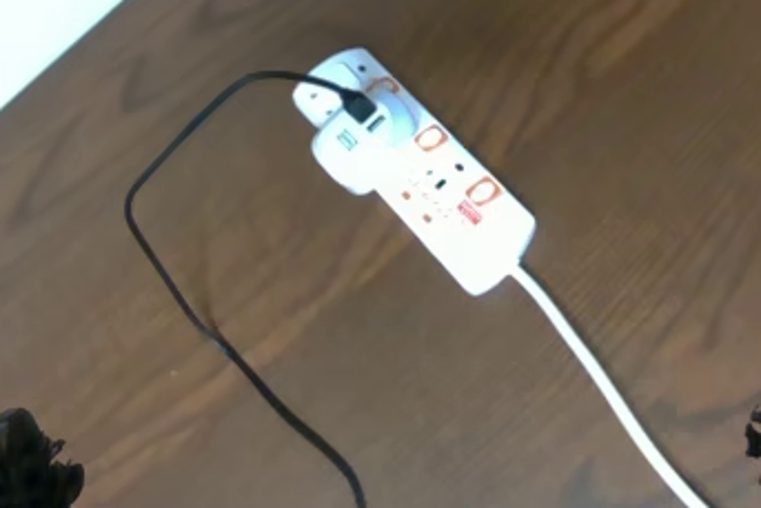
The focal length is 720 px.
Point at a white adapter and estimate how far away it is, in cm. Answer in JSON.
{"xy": [396, 156], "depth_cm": 49.1}
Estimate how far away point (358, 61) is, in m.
0.535
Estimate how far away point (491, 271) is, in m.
0.467
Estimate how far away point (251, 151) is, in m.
0.567
